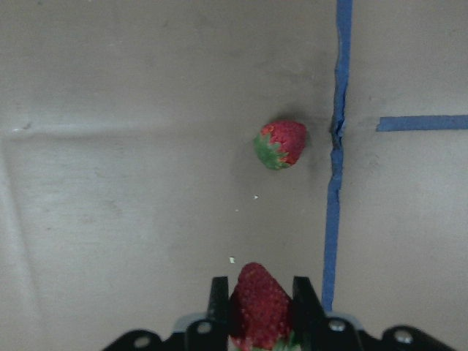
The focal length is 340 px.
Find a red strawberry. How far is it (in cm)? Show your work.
Pixel: (280, 142)
Edge pixels: (254, 144), (304, 144)
Size in pixels = 304 - 254 = 50 px
True size ~ 3.2 cm
Distance from the camera = focal length * true size / size in pixels = 340 * 3.2 / 50 = 21.8 cm
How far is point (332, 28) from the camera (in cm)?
21.8
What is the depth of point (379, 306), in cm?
28.1
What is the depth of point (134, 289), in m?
0.27
